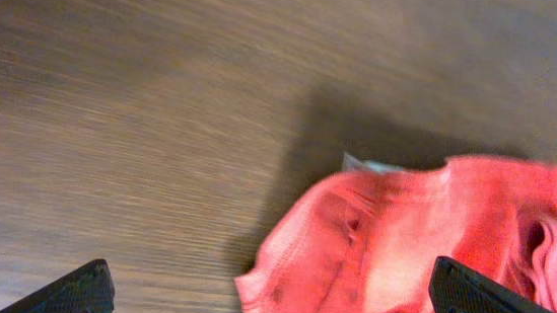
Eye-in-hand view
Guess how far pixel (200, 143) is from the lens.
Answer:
about 19.9 cm
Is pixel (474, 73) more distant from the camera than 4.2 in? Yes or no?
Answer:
yes
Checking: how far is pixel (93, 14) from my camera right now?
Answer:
about 19.1 cm
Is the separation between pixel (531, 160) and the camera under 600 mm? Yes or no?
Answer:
yes
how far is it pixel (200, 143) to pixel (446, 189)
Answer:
about 15.3 cm
